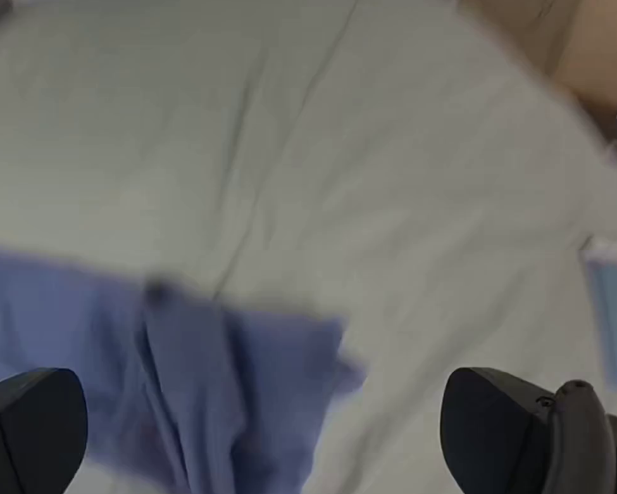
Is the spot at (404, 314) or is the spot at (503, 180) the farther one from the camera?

spot at (503, 180)

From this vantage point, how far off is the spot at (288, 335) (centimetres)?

25.9

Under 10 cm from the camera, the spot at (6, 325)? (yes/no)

no

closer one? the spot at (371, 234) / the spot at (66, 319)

spot at (66, 319)

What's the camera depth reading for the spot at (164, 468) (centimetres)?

19.6

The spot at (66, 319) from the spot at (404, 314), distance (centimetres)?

26.6

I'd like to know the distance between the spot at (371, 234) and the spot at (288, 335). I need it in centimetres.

11.8

